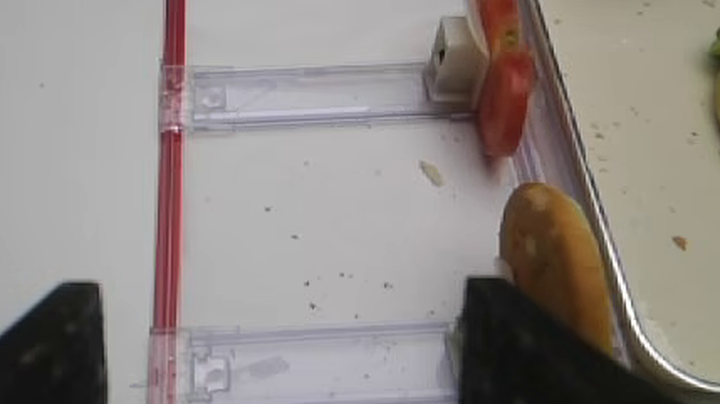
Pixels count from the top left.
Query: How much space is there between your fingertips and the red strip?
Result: Roughly 0.271 m.
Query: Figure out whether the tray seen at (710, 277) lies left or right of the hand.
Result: Right.
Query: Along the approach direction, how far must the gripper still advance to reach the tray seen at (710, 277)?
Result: Roughly 0.203 m.
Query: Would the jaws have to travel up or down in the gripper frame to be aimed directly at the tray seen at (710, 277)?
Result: Down.
